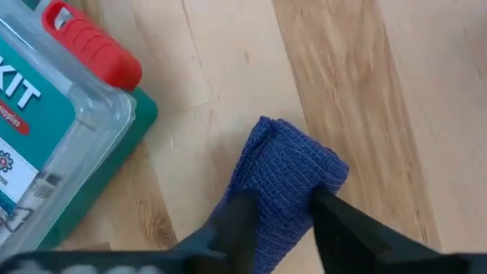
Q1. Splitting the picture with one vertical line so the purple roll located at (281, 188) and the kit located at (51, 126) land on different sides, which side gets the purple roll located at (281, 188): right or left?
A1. right

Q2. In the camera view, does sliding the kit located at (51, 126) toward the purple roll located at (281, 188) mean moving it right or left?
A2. right

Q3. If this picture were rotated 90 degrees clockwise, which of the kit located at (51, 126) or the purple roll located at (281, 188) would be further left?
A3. the purple roll

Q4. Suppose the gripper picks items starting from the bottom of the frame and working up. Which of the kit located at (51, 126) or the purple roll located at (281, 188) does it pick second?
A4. the kit

